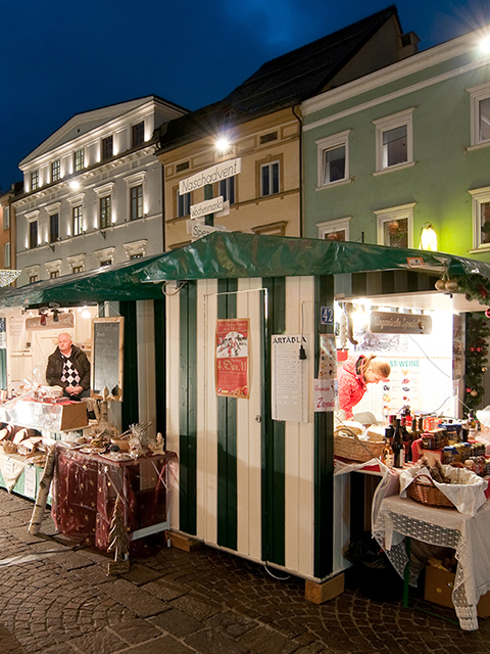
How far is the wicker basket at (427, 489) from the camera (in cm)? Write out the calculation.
Edges: (421, 474), (450, 508)
Physical size ~ 31.7 cm
Size in the image = sqrt((450 - 421)**2 + (508 - 474)**2) = 45 px
Focal length ~ 570 px
Depth = focal length * physical size / size in the image = 570 * 31.7 / 45 = 401.5 cm
